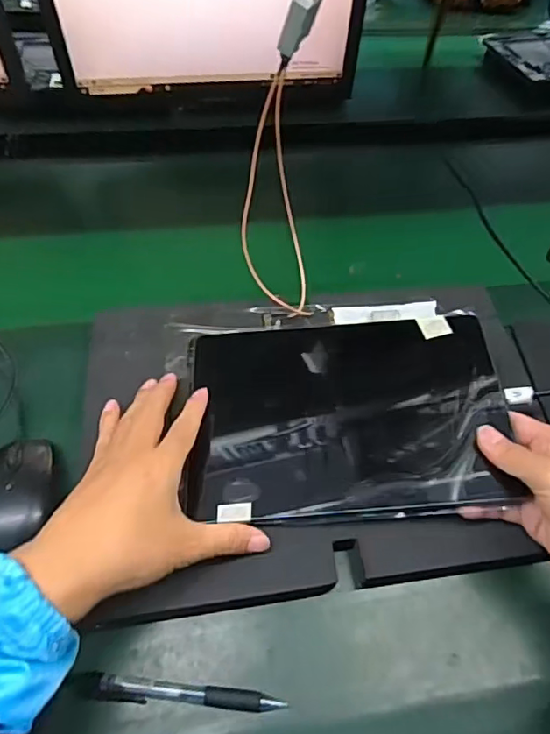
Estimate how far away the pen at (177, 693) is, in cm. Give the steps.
Opposite edges: (67, 683), (285, 708)
True size across the line of sight: about 14.5 cm
Apparent size = sqrt((285 - 67)^2 + (708 - 683)^2) = 219 px
Focal length: about 540 px
Depth = focal length * true size / apparent size = 540 * 14.5 / 219 = 35.8 cm
